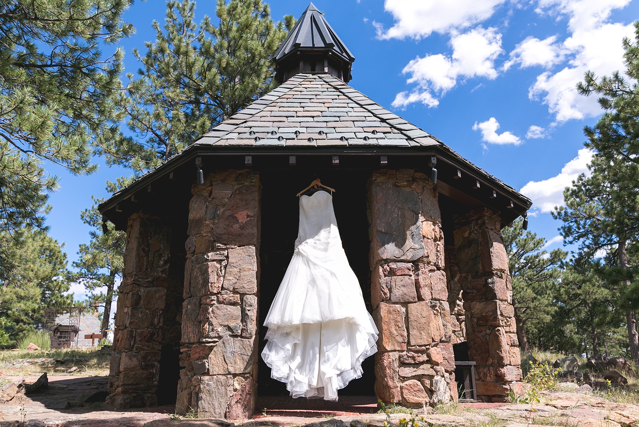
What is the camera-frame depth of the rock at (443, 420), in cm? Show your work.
Edges: (423, 420), (467, 422)
True size across the line of sight ≈ 39.3 cm
Size in pixels = √((467 − 423)² + (422 − 420)²) = 44 px
Focal length ≈ 410 px
Depth = focal length × true size ÷ size in pixels = 410 × 39.3 ÷ 44 = 366.2 cm
